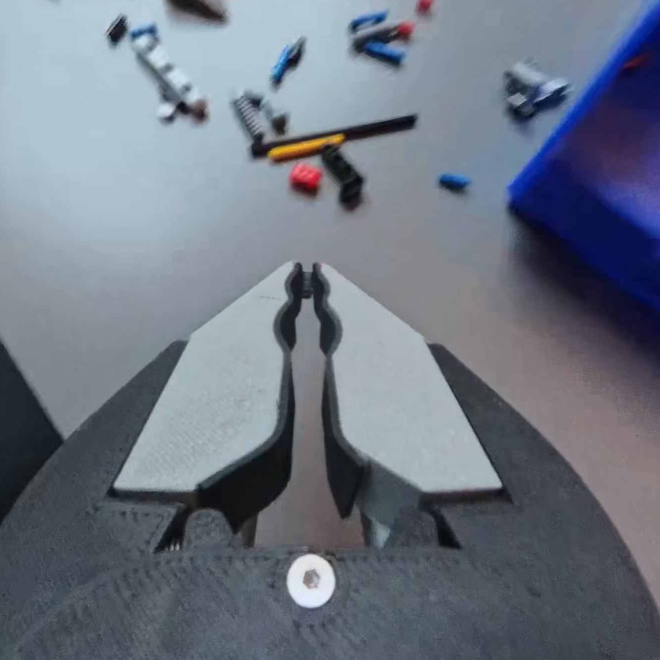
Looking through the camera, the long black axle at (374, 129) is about 8.5 in away.
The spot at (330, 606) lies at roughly 2.0 in from the camera.
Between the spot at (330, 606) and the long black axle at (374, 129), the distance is 8.7 in.
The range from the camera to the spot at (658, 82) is 9.9 in.
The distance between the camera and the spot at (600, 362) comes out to 8.0 in.
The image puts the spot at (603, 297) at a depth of 8.4 in.
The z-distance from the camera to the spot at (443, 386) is 3.4 in.
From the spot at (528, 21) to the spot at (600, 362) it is 8.6 in.
